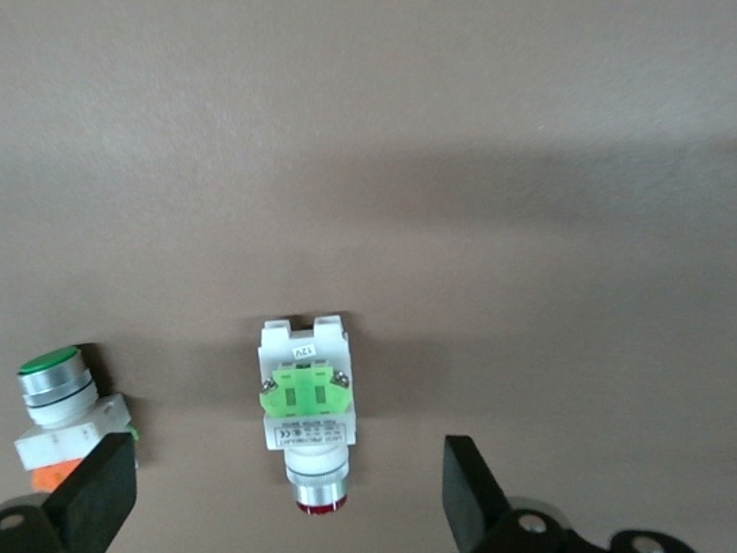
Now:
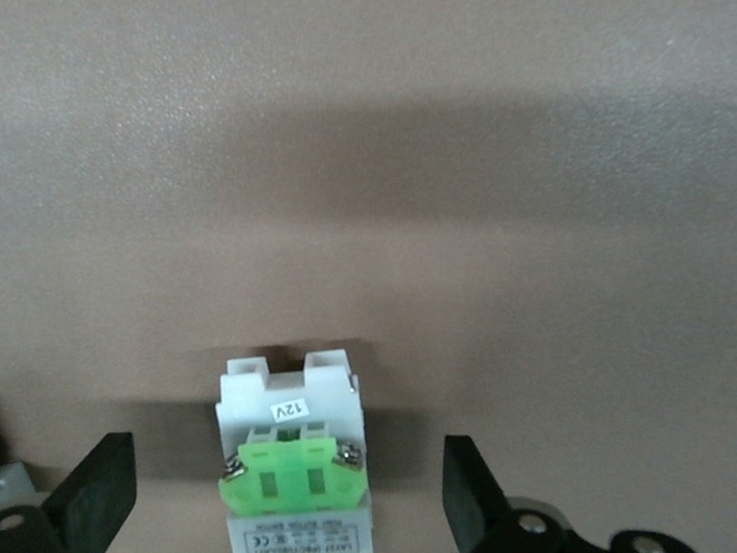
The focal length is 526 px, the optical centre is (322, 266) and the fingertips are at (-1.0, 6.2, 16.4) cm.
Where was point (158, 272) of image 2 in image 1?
[220, 266]
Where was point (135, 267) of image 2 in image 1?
[205, 262]
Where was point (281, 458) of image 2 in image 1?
[299, 379]
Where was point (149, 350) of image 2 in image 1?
[211, 317]
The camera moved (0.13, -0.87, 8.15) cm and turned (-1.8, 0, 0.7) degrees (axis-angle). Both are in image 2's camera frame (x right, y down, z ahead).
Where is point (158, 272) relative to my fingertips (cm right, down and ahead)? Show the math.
Same point in image 1: (220, 266)
Lens distortion: small
Without the rotation = (220, 266) rotated by (1.8, 0, -0.7) degrees = (220, 251)
Parallax in x = 220 − 158 = 62 px
Pixels from centre = 220 − 322 = -102 px
Depth = (focal length × move right − pixels from centre × move ahead) ÷ parallax = (526 × 0.13 − (-102) × 8.15) ÷ 62 = (68.38 − (-831.3)) ÷ 62 = 899.68 ÷ 62 = 14.5 cm
Right of the camera = (x − centre x) × depth ÷ focal length = (158 − 322) × 14.5 ÷ 526 = -4.5 cm
Down from the camera = (y − centre y) × depth ÷ focal length = (272 − 266) × 14.5 ÷ 526 = 0.2 cm
Offset = (right, down, depth) − fingertips = (-4.5, 0.2, 14.5) − (-1.0, 6.2, 16.4) = (-3.5, -6.0, -1.9) cm
Between the fingers? no
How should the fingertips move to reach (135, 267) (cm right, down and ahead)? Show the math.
Same point in image 1: (205, 262)
Lens distortion: small
Without the rotation = (205, 262) rotated by (1.8, 0, -0.7) degrees = (205, 247)
Parallax in x = 205 − 135 = 70 px
Pixels from centre = 205 − 322 = -117 px
Depth = (focal length × move right − pixels from centre × move ahead) ÷ parallax = (526 × 0.13 − (-117) × 8.15) ÷ 70 = (68.38 − (-953.55)) ÷ 70 = 1021.93 ÷ 70 = 14.6 cm
Right of the camera = (x − centre x) × depth ÷ focal length = (135 − 322) × 14.6 ÷ 526 = -5.2 cm
Down from the camera = (y − centre y) × depth ÷ focal length = (267 − 266) × 14.6 ÷ 526 = 0.0 cm
Offset = (right, down, depth) − fingertips = (-5.2, 0.0, 14.6) − (-1.0, 6.2, 16.4) = (-4.2, -6.2, -1.8) cm
Between the fingers? no
